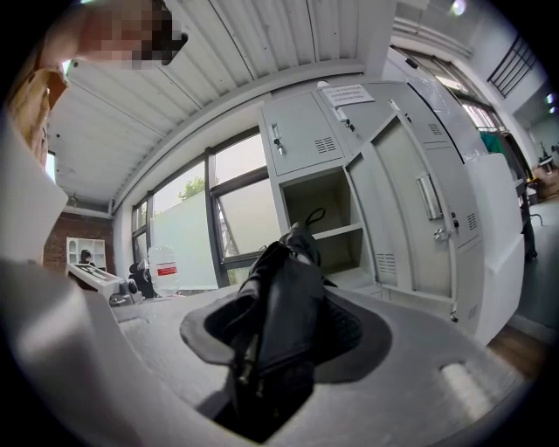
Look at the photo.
Q: What is the depth value of pixel x=286, y=104? Report lengths in centimeters. No need to be exact. Answer in a sentence.
A: That's 51 centimeters.
Q: Is pixel x=231, y=237 or is pixel x=335, y=223 the farther one from the camera? Answer in a sentence.
A: It would be pixel x=231, y=237.
Q: i need the depth for pixel x=298, y=116
Report lengths in centimeters. No need to be exact. Answer in a sentence.
A: It's roughly 49 centimeters from the lens.
Q: How far away does pixel x=171, y=265 sit from the point where this was shot? Report lengths in centimeters. No need to be exact. Tell me briefly.
A: Estimated at 95 centimeters.
Q: Depth of pixel x=249, y=198 from the viewer? Report lengths in centimeters. No need to be exact. Answer in a sentence.
A: It's roughly 142 centimeters from the lens.
